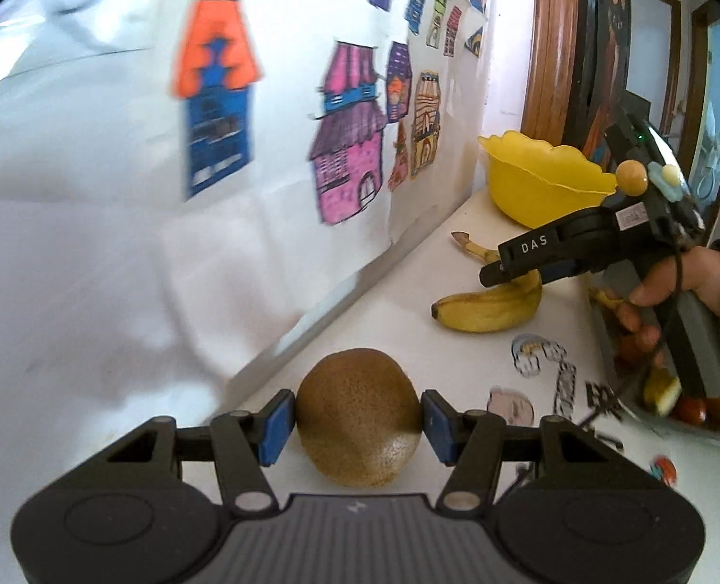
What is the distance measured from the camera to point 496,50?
47.4cm

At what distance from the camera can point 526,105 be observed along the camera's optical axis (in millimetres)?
495

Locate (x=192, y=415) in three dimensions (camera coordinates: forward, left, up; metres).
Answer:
(0.157, 0.085, -0.061)

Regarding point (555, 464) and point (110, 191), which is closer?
point (555, 464)

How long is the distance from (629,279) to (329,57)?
226mm

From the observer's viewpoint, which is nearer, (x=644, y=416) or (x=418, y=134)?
(x=644, y=416)

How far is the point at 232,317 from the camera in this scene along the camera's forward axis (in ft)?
0.48

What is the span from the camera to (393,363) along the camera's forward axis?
142 mm

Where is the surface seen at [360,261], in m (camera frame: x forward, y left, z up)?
(0.247, 0.000, 0.021)

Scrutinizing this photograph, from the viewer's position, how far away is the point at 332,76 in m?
0.17

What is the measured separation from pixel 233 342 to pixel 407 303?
16.3 centimetres

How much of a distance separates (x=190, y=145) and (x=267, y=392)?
139 mm

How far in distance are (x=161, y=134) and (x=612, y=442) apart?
0.943 feet

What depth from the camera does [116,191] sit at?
0.304 feet

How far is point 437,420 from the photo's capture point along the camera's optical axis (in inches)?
4.47

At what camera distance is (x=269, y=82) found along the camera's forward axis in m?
0.13

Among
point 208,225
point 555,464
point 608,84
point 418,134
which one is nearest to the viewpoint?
point 555,464

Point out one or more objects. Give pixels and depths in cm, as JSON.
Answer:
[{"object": "brown kiwi", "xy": [360, 416], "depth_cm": 12.2}, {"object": "white countertop", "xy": [403, 306], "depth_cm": 27.7}]
